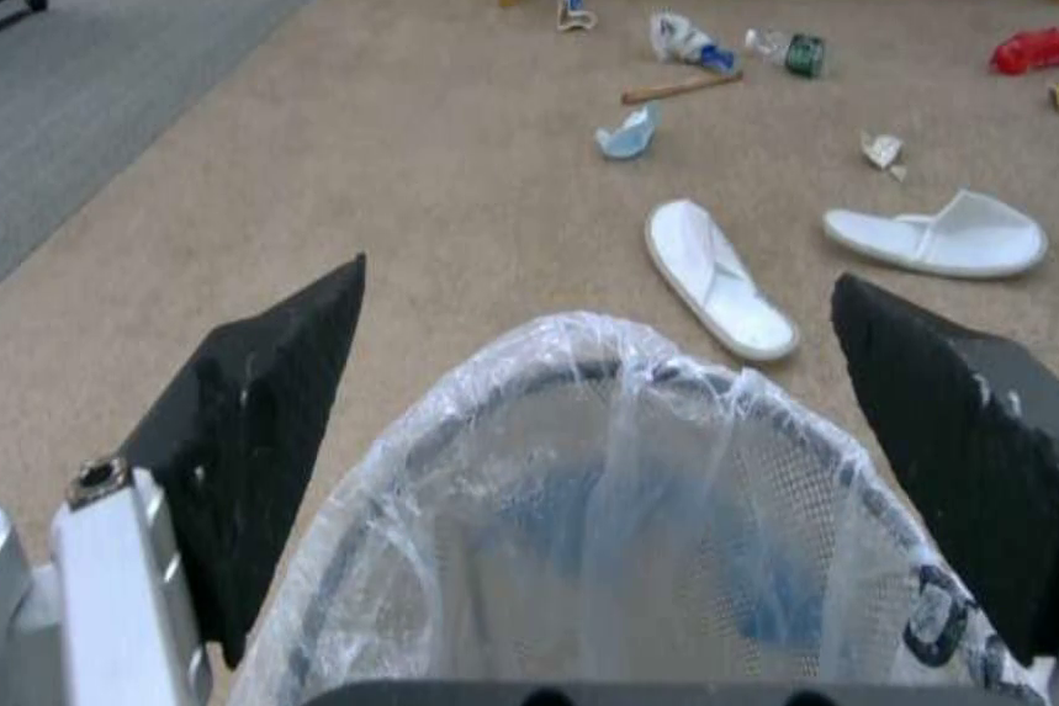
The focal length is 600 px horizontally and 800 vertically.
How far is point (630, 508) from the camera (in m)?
0.30
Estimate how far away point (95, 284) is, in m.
0.81
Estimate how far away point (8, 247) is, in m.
0.88
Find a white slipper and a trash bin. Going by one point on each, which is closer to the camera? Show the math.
White slipper: pixel (695, 256), depth ≈ 75.4 cm
Trash bin: pixel (601, 505), depth ≈ 29.9 cm
Compare the depths: 29.9 < 75.4
Closer: trash bin
